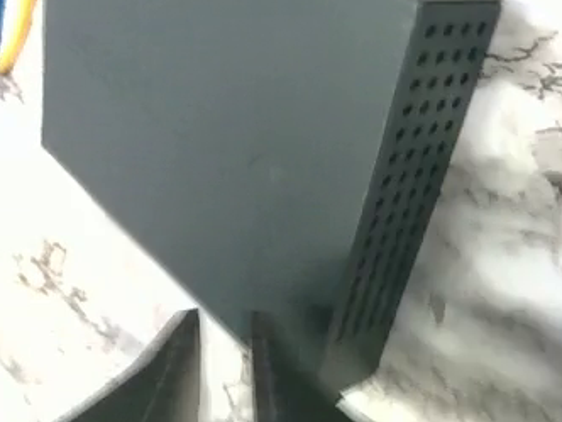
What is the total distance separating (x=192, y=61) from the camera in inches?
6.55

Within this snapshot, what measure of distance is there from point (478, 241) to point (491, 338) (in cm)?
2.2

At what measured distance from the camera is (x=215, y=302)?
0.591ft

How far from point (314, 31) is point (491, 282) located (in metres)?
0.064

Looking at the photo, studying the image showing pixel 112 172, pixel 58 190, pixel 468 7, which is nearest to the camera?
pixel 468 7

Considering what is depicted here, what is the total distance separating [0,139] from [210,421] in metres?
0.215

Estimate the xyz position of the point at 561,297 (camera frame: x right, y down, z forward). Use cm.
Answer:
(5.5, 1.7, 13.1)

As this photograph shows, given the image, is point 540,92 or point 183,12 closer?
point 540,92

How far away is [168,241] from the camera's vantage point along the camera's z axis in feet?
0.636

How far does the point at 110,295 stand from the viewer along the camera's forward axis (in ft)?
0.968

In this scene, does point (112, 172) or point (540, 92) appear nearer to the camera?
point (540, 92)

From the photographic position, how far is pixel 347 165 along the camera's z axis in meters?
0.133

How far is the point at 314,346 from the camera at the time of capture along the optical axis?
0.152 m

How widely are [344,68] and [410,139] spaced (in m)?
0.019

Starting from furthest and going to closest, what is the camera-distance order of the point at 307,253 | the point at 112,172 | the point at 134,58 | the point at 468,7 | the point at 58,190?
1. the point at 58,190
2. the point at 112,172
3. the point at 134,58
4. the point at 307,253
5. the point at 468,7

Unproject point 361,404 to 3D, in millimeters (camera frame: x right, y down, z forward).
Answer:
(22, 53, 181)

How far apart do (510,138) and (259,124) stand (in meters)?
0.053

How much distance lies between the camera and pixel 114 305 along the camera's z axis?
0.965 ft

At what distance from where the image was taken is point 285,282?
0.155 metres

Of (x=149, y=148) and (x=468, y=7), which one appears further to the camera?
(x=149, y=148)

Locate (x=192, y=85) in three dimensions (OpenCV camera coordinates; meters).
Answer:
(-0.023, -0.031, 0.168)

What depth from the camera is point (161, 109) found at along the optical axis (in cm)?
18.1

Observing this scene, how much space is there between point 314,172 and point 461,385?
0.061 m
